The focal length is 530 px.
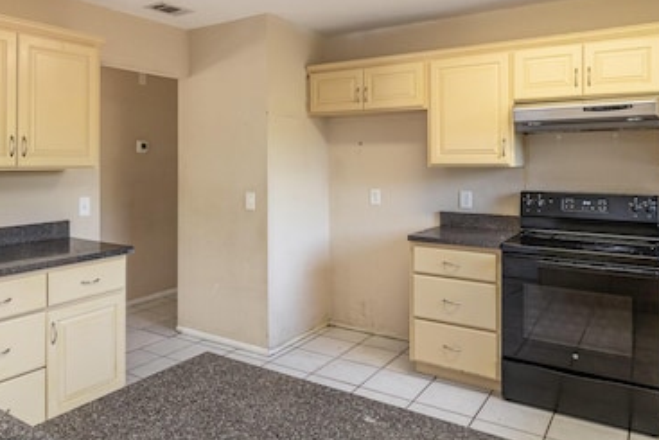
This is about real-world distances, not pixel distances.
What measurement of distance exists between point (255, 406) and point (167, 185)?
438cm

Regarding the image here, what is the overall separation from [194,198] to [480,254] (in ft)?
6.78

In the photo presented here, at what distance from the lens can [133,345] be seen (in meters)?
3.90

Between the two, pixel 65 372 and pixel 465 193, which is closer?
pixel 65 372

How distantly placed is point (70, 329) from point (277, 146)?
178 centimetres

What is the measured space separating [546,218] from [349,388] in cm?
162

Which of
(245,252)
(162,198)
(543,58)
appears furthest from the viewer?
(162,198)

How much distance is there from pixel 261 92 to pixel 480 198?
1664 mm

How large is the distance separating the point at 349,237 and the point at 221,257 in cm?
104

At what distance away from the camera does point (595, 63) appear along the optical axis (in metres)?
3.03

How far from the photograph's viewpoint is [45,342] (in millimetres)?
2482

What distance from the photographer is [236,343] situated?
3.91 metres

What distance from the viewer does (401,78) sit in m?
3.60

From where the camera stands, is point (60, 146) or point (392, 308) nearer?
point (60, 146)

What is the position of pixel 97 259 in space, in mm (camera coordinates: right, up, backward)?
(-1206, -201, -2691)

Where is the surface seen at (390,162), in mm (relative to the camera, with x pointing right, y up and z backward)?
(447, 448, -4063)

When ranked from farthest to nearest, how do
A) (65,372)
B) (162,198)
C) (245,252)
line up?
1. (162,198)
2. (245,252)
3. (65,372)

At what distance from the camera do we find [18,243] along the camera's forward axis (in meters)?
2.87

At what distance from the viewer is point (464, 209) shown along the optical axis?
3.81 metres

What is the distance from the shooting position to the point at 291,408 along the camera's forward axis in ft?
3.62

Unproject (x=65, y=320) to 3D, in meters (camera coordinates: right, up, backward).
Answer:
(-1.30, -0.49, -2.56)

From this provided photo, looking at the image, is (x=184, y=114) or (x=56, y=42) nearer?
(x=56, y=42)

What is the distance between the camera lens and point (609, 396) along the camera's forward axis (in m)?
2.95
